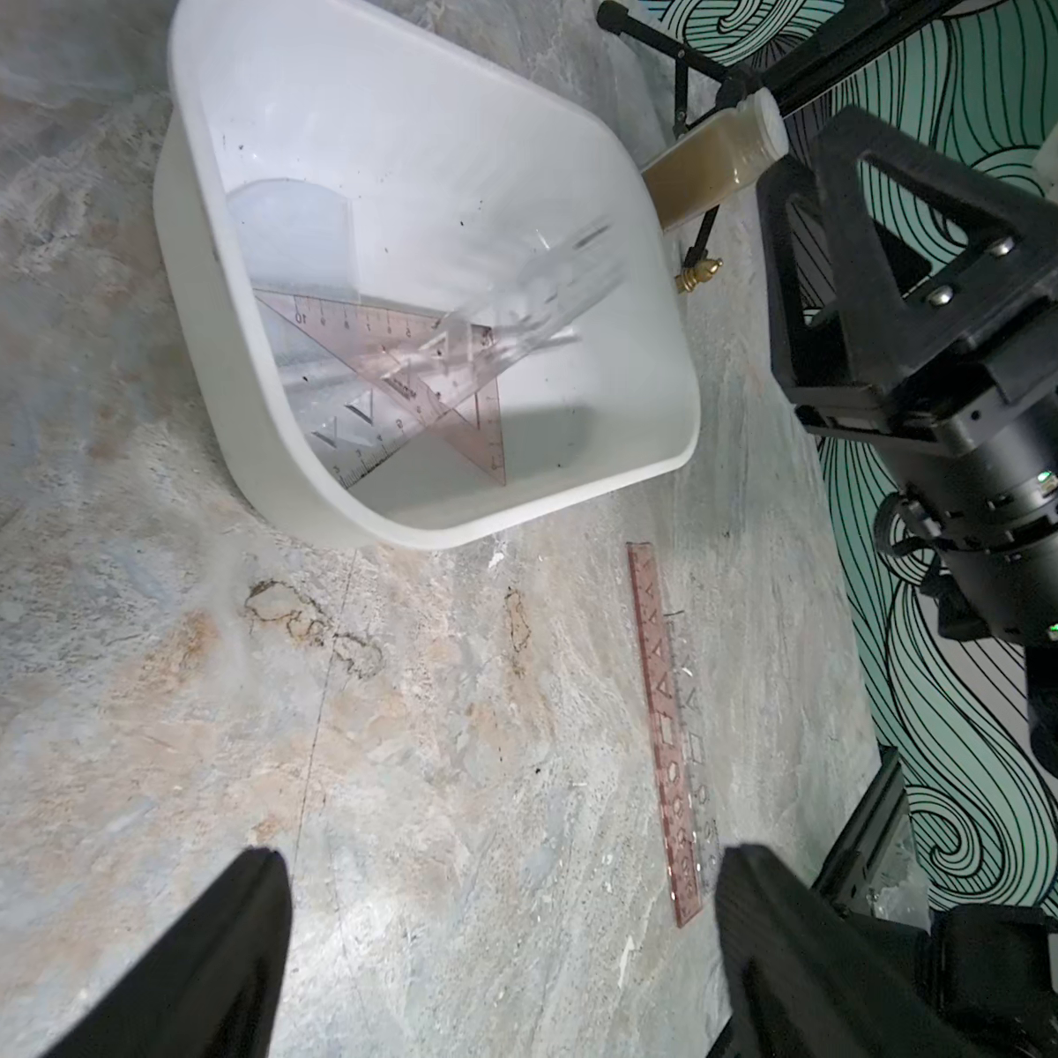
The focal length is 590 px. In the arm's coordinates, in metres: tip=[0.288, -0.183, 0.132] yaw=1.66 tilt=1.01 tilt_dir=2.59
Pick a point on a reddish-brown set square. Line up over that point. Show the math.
Reddish-brown set square: pixel (448, 393)
Going straight down, the gripper lands at: (222, 804)
Gap right in the image ≈ 0.078 m
Gap up in the image ≈ 0.159 m
Image right, in the arm's axes = (cos(yaw), sin(yaw)) = (cos(1.66), sin(1.66)) = (-0.089, 0.996)
Image up, in the arm's axes = (-sin(yaw), cos(yaw)) = (-0.996, -0.089)
Move = gap right × image right + gap up × image up = 0.078 × (-0.089, 0.996) + 0.159 × (-0.996, -0.089) = (-0.165, 0.064) m
Target = tip + move = (0.288, -0.183) + (-0.165, 0.064) = (0.123, -0.119) m
Length of the move = √((-0.165)² + 0.064²) = 0.177 m
Lined up to begin with (within 0.02 m)? 0.177 ≥ 0.02, so no
